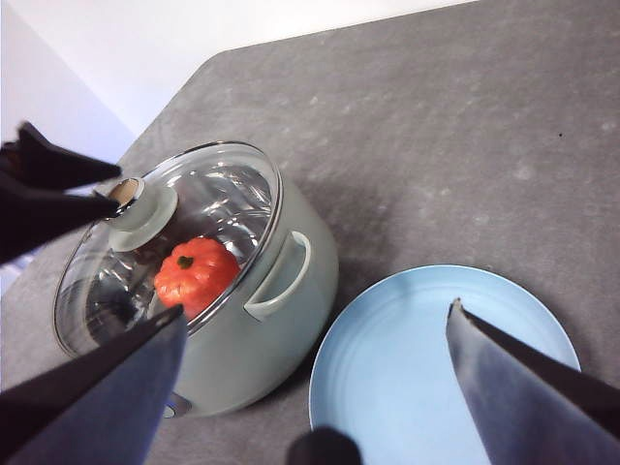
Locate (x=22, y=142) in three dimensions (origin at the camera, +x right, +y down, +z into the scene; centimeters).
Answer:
(-21.7, -6.5, 32.2)

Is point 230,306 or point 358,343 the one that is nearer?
point 230,306

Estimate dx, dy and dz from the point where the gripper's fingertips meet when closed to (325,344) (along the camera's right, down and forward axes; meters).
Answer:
(0.007, 0.074, 0.251)

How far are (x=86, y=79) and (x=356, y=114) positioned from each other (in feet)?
3.393

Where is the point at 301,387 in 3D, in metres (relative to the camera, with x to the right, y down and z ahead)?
(-0.015, 0.143, 0.401)

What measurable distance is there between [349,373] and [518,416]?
327 mm

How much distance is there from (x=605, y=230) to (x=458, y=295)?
0.421 feet

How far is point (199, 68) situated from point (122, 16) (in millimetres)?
233

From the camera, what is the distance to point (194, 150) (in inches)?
18.12

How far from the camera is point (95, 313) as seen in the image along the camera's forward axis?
0.405 m

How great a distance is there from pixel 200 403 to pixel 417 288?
1.035 feet

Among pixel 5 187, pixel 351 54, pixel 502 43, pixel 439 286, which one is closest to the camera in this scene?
pixel 5 187

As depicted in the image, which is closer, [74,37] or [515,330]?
[515,330]

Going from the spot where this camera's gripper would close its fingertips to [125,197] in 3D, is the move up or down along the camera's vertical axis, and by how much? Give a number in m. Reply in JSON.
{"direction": "up", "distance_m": 0.053}

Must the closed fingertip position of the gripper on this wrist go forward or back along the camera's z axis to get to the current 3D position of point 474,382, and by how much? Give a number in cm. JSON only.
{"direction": "back", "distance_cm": 4.8}

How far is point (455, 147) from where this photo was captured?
1.607 feet

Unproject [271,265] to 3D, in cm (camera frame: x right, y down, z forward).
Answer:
(-3.5, 2.7, 33.4)

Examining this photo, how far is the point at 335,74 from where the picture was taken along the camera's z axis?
71.3cm

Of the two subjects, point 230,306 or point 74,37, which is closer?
point 230,306

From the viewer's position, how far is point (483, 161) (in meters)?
0.459

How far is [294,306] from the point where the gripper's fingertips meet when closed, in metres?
0.216

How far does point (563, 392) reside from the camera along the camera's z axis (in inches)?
2.60

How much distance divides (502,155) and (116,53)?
110.8 cm

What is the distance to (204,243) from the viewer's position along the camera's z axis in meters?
0.421

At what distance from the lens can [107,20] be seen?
3.546 ft

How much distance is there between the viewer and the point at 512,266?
1.230 ft

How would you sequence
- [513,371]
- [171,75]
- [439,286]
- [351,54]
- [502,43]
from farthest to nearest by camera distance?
[171,75], [351,54], [502,43], [439,286], [513,371]
